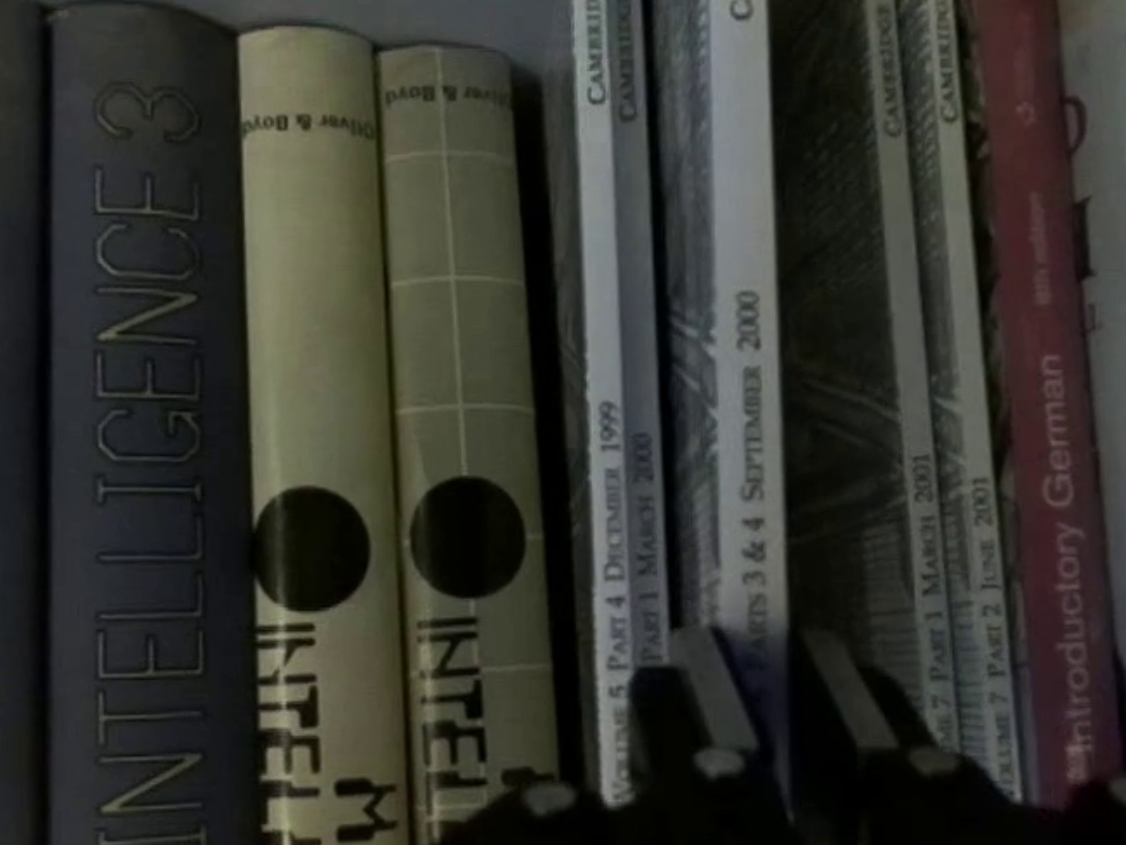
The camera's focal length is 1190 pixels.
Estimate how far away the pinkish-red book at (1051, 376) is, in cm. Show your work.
Actual size ≈ 1.5 cm
Edge pixels: (1002, 381), (1087, 374)
Size in the image = √((1087 - 1002)² + (381 - 374)²) = 85 px
Depth = focal length · actual size / size in the image = 1190 · 1.5 / 85 = 21.0 cm
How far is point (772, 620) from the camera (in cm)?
15.9
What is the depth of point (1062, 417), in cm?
19.7
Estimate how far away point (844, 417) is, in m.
0.209
